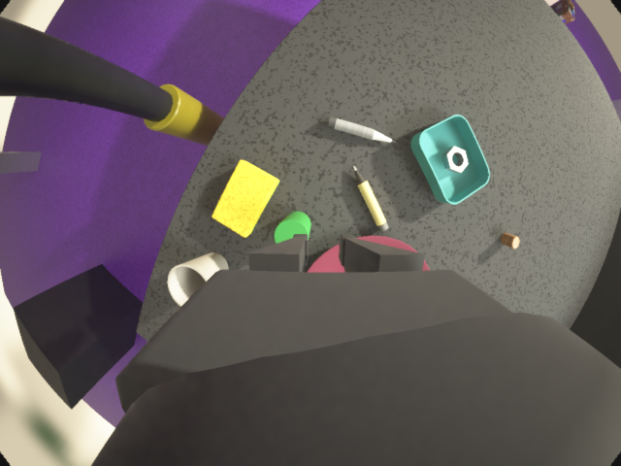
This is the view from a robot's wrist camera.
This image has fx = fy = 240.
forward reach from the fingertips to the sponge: 17 centimetres
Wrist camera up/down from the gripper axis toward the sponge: up
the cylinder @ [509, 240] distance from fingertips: 40 centimetres
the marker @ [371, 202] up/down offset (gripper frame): up by 2 centimetres
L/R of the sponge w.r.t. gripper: left
